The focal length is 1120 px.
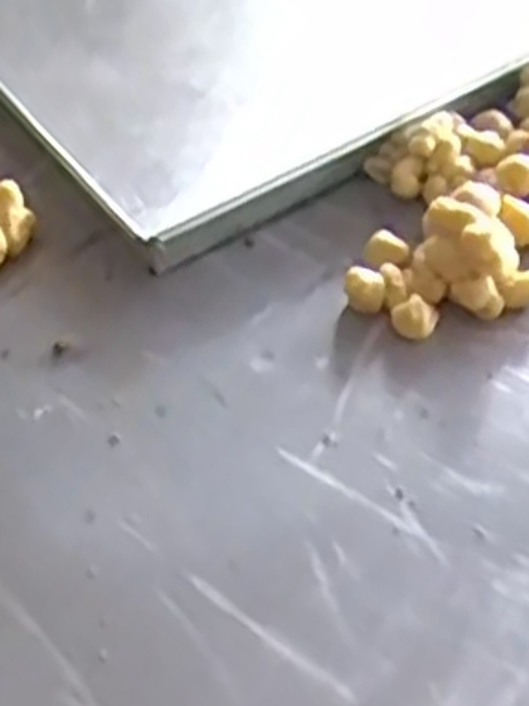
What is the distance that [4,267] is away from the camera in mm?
636

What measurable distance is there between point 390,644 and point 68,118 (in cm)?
41.4

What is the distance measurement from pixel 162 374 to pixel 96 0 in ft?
1.145

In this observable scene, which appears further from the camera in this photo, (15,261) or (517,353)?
(15,261)

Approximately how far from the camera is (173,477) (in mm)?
531

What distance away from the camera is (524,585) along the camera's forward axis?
0.482m

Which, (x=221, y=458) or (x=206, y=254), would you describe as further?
(x=206, y=254)

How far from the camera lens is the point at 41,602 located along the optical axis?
1.623 ft

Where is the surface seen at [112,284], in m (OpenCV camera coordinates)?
(-0.083, -0.038, 0.617)

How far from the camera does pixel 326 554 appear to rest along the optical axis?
0.494 metres

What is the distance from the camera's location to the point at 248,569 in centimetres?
49.5

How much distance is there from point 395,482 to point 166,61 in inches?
13.91

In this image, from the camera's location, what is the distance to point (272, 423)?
0.548 metres

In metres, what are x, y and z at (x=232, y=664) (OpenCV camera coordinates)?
(-0.013, 0.129, 0.468)

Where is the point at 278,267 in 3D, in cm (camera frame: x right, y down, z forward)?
(0.8, -4.7, 62.3)

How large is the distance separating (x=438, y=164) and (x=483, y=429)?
176 mm

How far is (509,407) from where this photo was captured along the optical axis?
0.542 metres

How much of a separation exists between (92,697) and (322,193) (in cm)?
32.5

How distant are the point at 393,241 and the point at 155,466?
0.178 metres

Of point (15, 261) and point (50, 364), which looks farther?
point (15, 261)

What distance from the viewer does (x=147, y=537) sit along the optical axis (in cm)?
51.0
